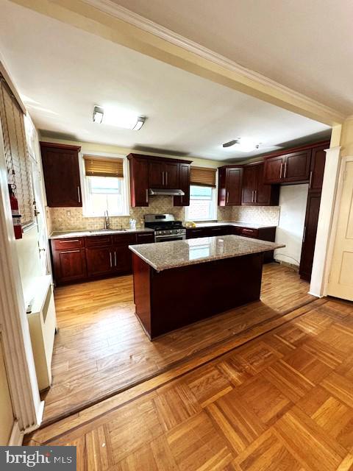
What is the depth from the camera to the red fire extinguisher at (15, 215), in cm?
123.5
